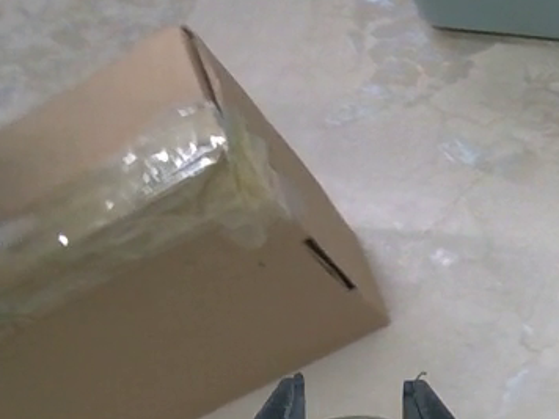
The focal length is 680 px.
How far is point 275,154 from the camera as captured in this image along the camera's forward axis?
0.252 metres

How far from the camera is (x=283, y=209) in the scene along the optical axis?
0.233 m

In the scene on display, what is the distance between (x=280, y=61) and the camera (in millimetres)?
455

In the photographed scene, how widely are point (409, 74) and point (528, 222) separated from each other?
0.122m

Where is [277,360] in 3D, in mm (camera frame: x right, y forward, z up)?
(-1, 339, -75)

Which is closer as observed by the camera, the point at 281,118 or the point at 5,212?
the point at 5,212

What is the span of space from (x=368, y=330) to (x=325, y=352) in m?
0.025

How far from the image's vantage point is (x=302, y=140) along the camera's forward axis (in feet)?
1.384

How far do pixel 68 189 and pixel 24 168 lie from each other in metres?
0.022

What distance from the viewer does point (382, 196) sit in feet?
1.260

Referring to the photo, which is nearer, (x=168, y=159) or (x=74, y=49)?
(x=168, y=159)

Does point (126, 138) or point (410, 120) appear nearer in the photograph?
point (126, 138)

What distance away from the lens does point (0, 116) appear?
0.538 m

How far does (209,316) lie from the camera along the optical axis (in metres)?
0.274

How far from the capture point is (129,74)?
0.231 meters

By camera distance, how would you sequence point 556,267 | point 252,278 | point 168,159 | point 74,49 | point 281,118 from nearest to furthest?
point 168,159, point 252,278, point 556,267, point 281,118, point 74,49

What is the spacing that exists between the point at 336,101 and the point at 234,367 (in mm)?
181

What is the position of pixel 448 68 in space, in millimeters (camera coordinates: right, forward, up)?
(101, 402, 84)

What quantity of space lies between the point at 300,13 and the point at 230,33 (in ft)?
0.170

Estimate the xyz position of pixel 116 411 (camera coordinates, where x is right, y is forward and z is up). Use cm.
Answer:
(-7.4, 32.1, -9.4)

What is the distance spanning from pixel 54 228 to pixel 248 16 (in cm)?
30.5

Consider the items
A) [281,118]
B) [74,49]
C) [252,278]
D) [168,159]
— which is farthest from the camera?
[74,49]

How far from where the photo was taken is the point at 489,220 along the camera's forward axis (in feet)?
1.156
